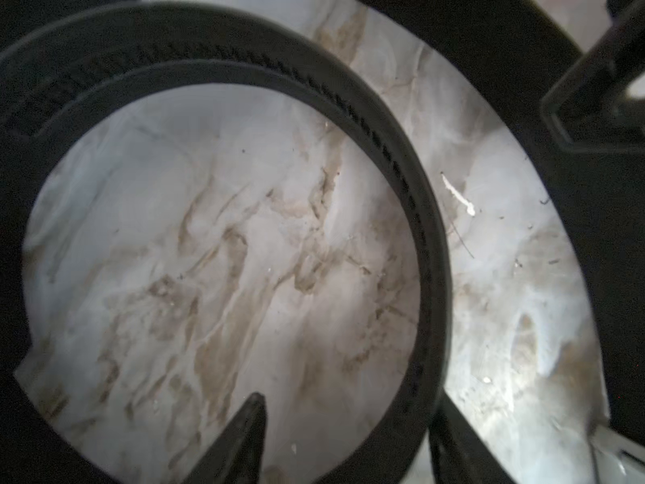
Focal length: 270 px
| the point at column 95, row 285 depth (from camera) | 12 centimetres. |
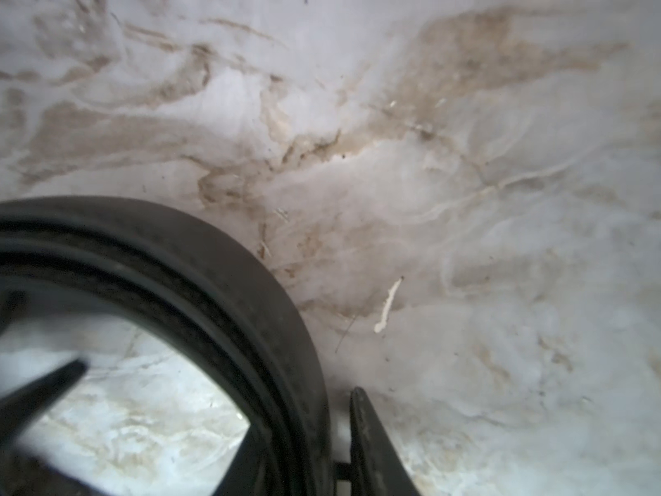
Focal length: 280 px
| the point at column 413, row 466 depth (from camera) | 10 centimetres. |
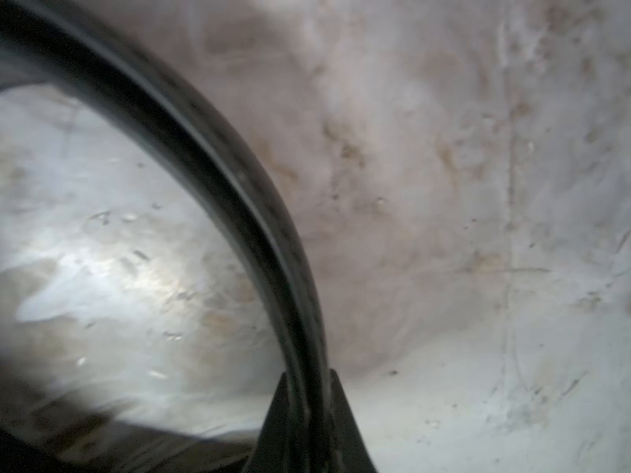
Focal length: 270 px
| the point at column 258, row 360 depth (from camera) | 9 centimetres. |
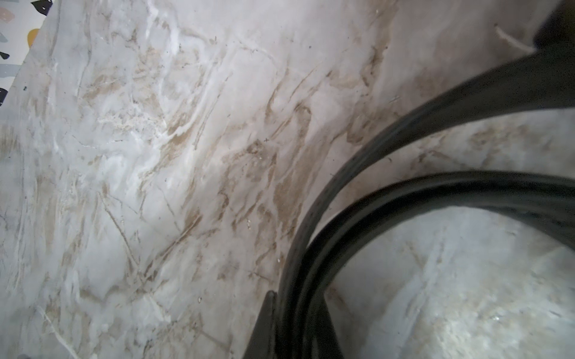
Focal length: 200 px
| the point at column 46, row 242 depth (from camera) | 24 centimetres. |
